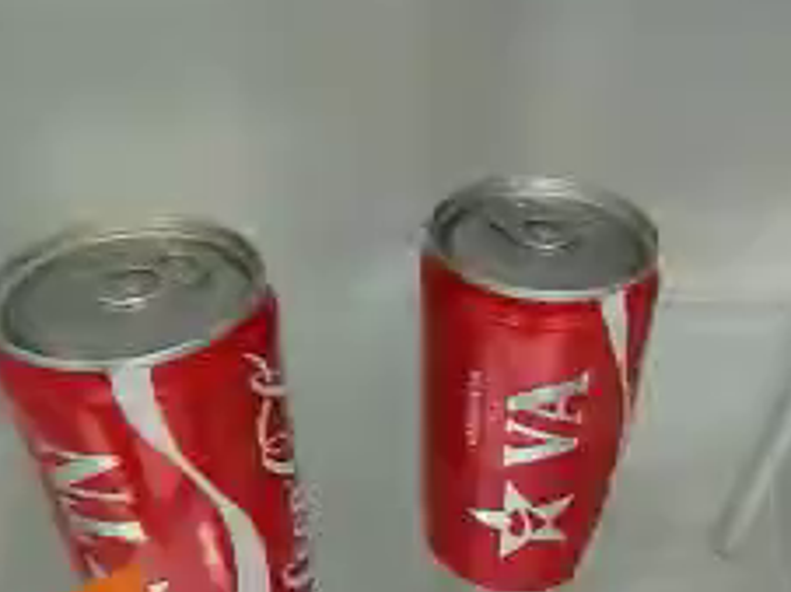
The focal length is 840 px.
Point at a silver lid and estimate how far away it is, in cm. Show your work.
Location: (519, 236)
Edge pixels: (425, 239), (656, 239)
Span in the image = 656 - 425 = 231 px
Actual span: about 5.6 cm
Distance = focal length * actual span / span in the image = 840 * 5.6 / 231 = 20.4 cm
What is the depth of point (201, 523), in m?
0.18
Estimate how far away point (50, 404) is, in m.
0.16
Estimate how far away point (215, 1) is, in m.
0.31
